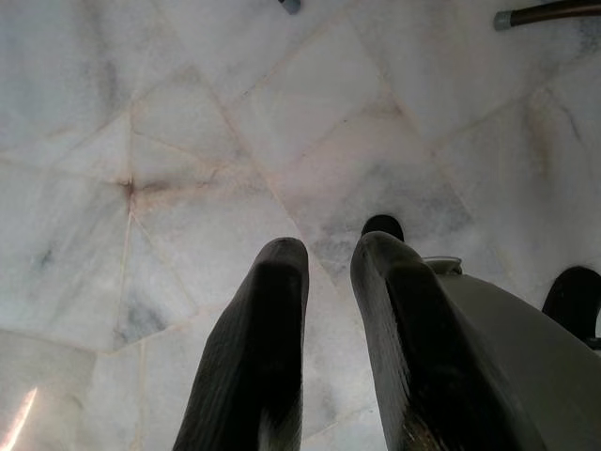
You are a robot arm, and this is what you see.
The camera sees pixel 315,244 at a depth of 66.5 centimetres.
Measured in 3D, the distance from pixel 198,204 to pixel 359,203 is 28.5 centimetres.
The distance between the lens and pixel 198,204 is 68.9 centimetres.
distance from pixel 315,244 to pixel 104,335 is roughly 44.0 centimetres
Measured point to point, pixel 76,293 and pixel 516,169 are 81.9 centimetres apart.
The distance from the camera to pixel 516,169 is 62.3 centimetres.
